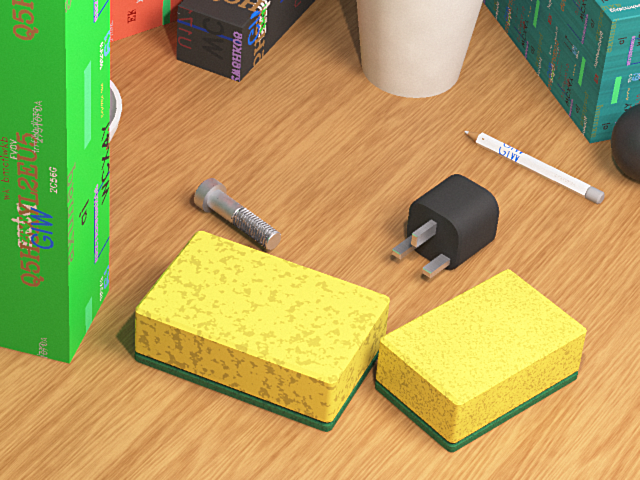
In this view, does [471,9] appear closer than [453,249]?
No

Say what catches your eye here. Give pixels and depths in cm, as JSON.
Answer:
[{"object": "plug", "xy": [450, 224], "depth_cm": 121.1}, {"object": "pencil", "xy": [537, 167], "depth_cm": 130.0}]

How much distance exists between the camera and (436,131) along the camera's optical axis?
1.331 m

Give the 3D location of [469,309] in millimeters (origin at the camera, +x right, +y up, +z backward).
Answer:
(79, -37, -1155)

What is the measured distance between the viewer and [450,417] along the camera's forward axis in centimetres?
111.2

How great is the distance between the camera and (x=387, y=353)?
3.721ft

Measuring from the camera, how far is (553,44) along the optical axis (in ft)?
4.431

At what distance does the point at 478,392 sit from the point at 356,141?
255 millimetres

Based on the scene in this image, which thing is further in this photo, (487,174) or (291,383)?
(487,174)

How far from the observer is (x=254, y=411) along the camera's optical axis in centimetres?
114.0

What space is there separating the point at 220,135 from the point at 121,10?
0.378 ft

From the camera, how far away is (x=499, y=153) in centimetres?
131.2

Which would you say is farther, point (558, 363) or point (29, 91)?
point (558, 363)

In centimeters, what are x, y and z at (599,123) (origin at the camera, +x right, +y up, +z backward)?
(16.8, 7.0, -132.2)

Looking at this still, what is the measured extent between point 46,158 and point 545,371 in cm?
28.3

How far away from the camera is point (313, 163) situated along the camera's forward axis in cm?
129.9

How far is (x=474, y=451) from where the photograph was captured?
1129 millimetres

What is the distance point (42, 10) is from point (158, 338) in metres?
0.208
